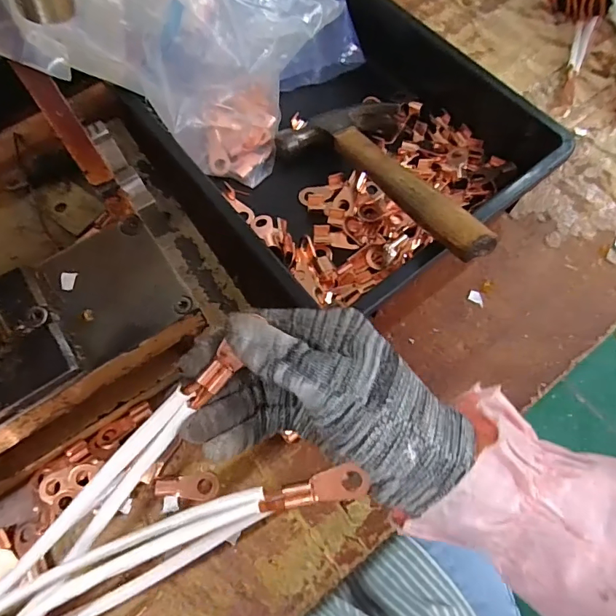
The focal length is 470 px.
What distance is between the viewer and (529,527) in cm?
20.0

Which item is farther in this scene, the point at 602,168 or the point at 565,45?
the point at 565,45

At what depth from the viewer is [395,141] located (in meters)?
0.429

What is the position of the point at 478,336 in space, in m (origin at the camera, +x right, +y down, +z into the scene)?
(0.133, 0.022, 0.364)

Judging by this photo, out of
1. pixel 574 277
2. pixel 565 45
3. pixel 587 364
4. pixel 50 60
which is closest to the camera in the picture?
pixel 50 60

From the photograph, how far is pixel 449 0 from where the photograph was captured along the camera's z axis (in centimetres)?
50.3

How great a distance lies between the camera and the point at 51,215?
0.385m

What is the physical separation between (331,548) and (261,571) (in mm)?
48

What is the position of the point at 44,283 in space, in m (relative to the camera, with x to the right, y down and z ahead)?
(-0.162, -0.015, 0.286)

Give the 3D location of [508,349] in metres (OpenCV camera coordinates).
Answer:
(0.155, 0.032, 0.360)

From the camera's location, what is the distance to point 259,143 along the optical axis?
0.416m

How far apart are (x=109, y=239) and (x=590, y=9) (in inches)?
20.50

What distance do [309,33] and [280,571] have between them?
1.405ft

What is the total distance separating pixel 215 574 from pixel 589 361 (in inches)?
41.90

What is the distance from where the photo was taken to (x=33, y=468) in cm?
32.2

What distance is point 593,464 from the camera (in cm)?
21.3

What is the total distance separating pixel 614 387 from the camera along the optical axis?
1.040m

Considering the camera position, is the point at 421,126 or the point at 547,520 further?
the point at 421,126

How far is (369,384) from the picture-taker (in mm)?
197

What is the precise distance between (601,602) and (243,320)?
0.622 ft

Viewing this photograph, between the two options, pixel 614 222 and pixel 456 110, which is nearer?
pixel 614 222

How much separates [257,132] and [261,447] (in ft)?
0.882

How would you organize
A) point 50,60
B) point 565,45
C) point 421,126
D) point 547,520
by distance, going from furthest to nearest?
point 565,45
point 421,126
point 50,60
point 547,520
